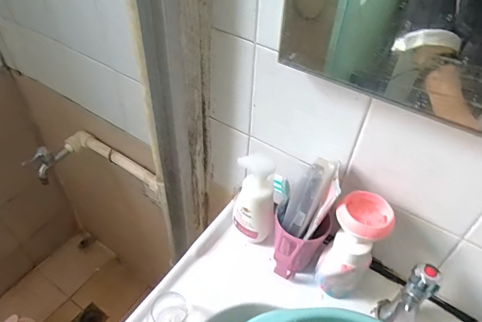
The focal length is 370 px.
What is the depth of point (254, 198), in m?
0.517
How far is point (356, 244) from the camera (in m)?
0.466
